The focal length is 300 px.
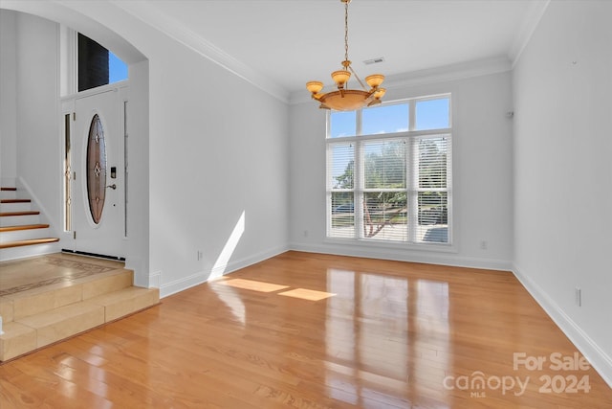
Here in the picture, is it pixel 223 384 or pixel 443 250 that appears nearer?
pixel 223 384

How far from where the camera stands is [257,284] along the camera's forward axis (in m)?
4.04

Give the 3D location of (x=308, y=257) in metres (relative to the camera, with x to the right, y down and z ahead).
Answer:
(0.04, 0.98, 5.70)

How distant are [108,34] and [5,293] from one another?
101 inches

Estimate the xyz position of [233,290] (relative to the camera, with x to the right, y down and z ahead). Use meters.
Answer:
(-0.90, 1.07, 3.79)

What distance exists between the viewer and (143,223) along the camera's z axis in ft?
11.1

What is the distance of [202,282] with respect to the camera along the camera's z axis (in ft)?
13.5

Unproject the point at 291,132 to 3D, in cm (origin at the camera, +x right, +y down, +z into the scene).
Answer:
(-31, -148, 630)

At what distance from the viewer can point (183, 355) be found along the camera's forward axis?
2240mm

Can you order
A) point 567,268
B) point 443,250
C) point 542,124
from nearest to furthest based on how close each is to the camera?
point 567,268, point 542,124, point 443,250

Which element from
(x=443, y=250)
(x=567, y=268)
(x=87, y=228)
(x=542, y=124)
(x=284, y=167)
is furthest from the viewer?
(x=284, y=167)

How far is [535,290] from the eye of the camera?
3.43 meters

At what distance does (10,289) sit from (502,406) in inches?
155

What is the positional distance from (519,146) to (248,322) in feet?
13.6

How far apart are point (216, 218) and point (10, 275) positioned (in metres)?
2.24

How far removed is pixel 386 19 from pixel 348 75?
1.44 metres

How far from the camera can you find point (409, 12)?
3.43m

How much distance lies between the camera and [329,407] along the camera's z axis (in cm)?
168

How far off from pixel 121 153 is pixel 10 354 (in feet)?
7.66

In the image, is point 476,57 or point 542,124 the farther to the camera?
point 476,57

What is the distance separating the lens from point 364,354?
2244 millimetres

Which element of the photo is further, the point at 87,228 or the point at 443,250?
the point at 443,250

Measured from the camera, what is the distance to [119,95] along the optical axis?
382 cm
